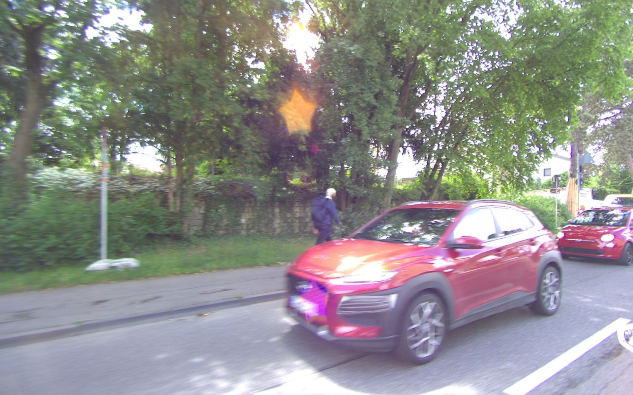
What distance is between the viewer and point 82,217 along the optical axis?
7.13 metres

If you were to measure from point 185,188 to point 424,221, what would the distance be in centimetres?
690

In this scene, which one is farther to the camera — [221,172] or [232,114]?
[221,172]

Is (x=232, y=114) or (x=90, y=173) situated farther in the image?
(x=90, y=173)

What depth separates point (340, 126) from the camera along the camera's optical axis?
12.6m

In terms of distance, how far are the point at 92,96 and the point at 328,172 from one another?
235 inches

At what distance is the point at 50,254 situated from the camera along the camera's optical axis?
19.8 ft

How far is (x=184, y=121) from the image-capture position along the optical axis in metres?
8.74

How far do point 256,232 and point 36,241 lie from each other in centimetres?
602

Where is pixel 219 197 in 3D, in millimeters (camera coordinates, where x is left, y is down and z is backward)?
(3324, -60, -10893)

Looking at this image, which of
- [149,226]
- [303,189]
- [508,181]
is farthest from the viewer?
[508,181]

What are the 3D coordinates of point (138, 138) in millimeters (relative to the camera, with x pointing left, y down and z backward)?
(4977, -1622, -8971)

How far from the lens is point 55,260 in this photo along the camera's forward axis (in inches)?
250

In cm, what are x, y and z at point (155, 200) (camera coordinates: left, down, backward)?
(462, 2, -917)

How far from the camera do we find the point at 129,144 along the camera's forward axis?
8798 mm

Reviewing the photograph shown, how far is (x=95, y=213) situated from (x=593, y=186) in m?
46.7

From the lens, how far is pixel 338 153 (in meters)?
10.1

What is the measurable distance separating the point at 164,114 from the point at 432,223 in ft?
23.7

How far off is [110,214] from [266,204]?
218 inches

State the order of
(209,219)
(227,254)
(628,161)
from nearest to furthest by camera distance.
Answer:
(227,254)
(209,219)
(628,161)

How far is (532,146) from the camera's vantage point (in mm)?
15851

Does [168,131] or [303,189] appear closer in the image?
[168,131]

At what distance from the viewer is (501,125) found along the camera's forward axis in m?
14.3
